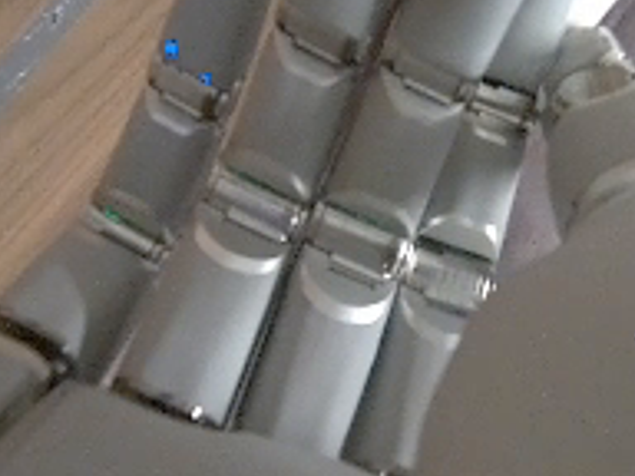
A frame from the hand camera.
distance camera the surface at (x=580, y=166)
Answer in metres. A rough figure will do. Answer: It's 0.09 metres away.
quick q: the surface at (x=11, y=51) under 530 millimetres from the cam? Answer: Yes.
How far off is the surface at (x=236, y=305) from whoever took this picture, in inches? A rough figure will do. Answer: The depth is 4 inches.
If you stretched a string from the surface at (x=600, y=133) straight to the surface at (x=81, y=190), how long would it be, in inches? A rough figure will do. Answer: Close to 11 inches.
